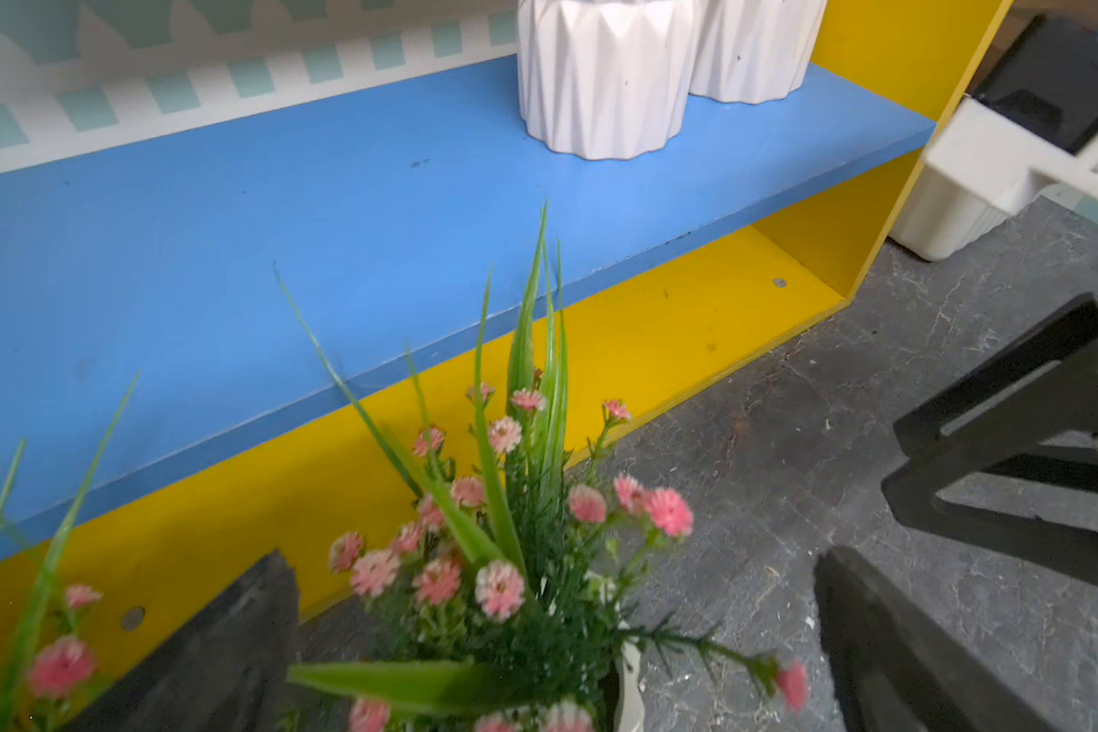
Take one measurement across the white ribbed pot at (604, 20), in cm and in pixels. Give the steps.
Actual span ≈ 8.3 cm
Opposite edges: (518, 40), (693, 50)
Span in pixels = √((693 - 518)² + (50 - 40)²) = 175 px
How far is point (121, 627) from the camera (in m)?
0.239
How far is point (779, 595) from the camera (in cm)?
26.1
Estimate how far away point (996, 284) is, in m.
0.412
